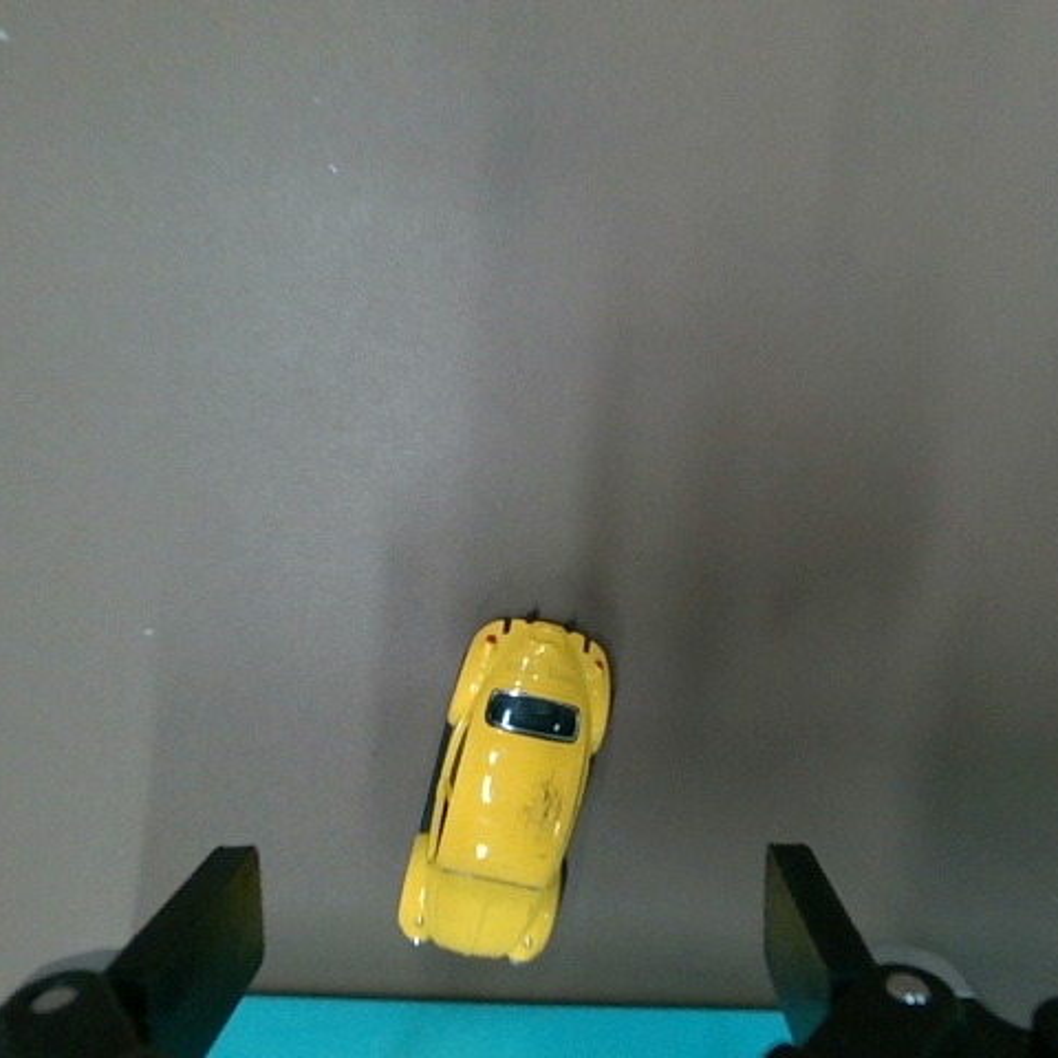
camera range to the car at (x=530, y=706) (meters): 0.236
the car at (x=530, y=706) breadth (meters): 0.043
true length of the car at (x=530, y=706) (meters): 0.102
